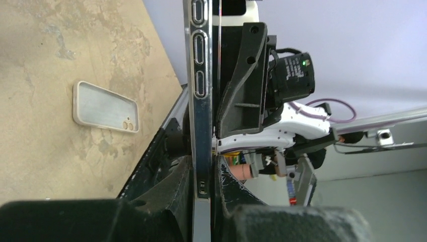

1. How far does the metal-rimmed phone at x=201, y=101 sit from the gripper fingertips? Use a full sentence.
Measured from the fingertips, the metal-rimmed phone at x=201, y=101 is 0.058 m away.
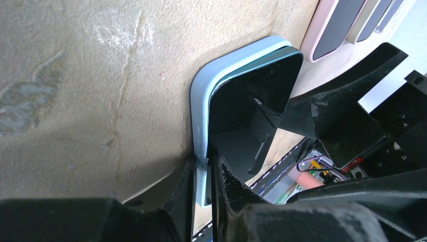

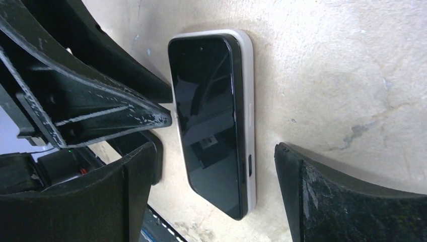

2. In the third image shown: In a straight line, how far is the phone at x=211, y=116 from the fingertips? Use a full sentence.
The phone at x=211, y=116 lies roughly 0.024 m from the fingertips.
